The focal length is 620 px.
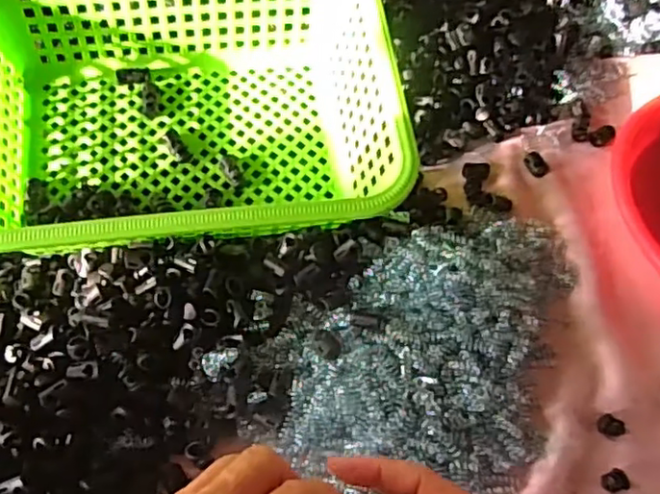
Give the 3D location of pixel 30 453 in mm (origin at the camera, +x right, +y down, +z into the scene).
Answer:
(-170, 117, 331)

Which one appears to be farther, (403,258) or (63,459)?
(403,258)

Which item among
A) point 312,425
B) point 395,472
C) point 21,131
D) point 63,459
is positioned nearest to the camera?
point 395,472

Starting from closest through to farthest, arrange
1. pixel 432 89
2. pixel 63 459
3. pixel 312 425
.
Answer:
pixel 63 459 → pixel 312 425 → pixel 432 89

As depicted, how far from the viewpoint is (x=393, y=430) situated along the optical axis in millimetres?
376

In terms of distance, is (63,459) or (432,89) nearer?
(63,459)

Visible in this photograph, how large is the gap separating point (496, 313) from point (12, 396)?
30.7 centimetres

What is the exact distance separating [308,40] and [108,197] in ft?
0.679

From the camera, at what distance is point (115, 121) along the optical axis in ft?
1.566

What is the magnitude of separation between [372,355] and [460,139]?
0.223m

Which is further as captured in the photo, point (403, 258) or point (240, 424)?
point (403, 258)

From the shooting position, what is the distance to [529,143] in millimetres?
540

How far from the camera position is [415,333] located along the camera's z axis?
1.321ft

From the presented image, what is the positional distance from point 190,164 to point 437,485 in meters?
0.297

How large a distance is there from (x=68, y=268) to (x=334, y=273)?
0.602ft

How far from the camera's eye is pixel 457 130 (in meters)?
0.537

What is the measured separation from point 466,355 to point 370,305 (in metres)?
0.068

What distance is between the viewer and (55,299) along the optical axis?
0.401 meters

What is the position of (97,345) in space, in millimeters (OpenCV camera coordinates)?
(-142, 60, 364)

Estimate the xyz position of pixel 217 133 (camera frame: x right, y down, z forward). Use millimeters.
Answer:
(-89, -89, 486)

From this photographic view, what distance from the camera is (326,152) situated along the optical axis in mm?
491

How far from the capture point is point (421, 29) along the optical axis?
0.541m

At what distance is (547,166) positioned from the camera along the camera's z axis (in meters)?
0.522
